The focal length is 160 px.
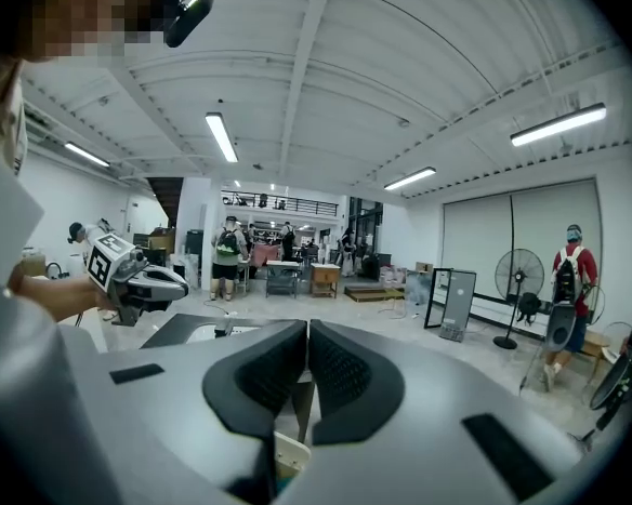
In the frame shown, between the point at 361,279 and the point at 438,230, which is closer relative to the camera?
the point at 438,230

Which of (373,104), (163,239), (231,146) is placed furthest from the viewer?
(163,239)

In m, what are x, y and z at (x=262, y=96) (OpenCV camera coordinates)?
(-0.607, -1.779, 1.357)

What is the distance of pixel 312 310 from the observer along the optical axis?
304.1 centimetres

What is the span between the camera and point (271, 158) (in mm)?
2866

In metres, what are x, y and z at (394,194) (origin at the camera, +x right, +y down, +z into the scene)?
(2.303, -1.684, 4.351)

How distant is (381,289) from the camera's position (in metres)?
4.164

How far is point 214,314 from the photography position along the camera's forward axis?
235.2 cm

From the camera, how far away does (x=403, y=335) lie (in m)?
2.185

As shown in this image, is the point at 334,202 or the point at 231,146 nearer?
the point at 231,146

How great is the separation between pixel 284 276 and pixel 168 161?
12.999 feet

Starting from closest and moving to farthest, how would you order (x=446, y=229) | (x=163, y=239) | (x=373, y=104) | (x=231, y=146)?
(x=373, y=104)
(x=231, y=146)
(x=163, y=239)
(x=446, y=229)

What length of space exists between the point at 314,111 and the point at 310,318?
3076mm

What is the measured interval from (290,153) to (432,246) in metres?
4.010

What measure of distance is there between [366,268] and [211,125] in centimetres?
519.6

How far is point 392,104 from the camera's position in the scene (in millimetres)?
1327

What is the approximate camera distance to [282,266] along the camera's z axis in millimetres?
3660

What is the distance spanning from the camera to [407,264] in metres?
4.523

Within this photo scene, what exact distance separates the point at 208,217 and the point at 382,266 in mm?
4903

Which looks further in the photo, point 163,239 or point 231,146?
point 163,239

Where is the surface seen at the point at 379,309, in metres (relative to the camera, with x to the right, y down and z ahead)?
(1.327, 1.213, 3.251)

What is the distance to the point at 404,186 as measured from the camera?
3.663 metres

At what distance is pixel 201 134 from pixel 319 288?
3.985m
